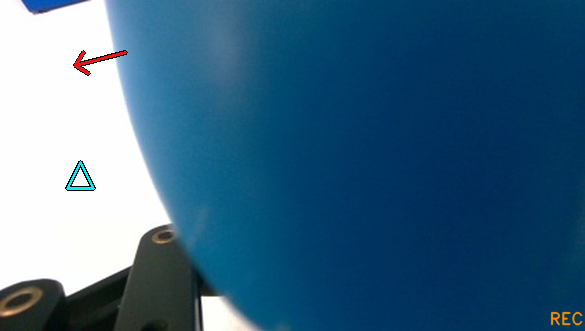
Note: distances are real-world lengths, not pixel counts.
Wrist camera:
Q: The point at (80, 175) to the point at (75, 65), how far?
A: 132 mm
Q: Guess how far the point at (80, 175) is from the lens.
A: 198 mm
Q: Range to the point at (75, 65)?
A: 268 mm
